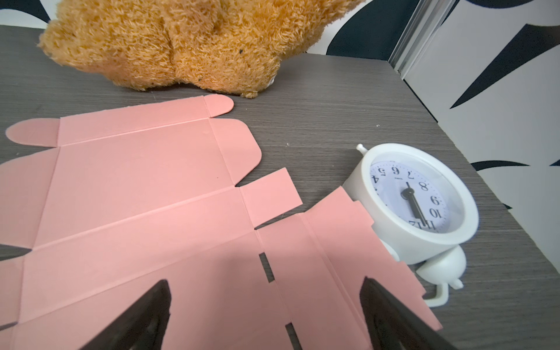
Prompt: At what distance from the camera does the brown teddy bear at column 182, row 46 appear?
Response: 187 mm

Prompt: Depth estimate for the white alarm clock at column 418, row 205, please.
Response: 145 mm

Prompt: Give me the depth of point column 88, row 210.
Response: 148 mm

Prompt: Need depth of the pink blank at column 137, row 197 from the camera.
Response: 158 mm

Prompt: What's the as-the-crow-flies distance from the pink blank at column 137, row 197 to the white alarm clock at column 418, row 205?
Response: 218 mm

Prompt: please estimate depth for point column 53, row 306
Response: 118 mm

